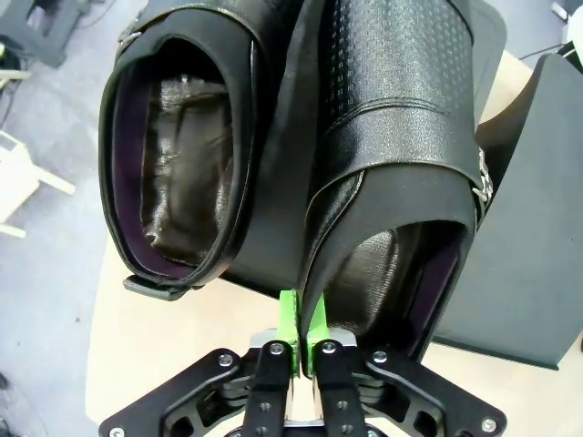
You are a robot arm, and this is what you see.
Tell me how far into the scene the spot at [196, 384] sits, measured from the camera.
Roughly 9.0 cm
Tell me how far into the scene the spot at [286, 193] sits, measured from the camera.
Roughly 19.7 cm
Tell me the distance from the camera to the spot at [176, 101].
Roughly 15.7 cm
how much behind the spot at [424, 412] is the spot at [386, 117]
Roughly 2.1 cm
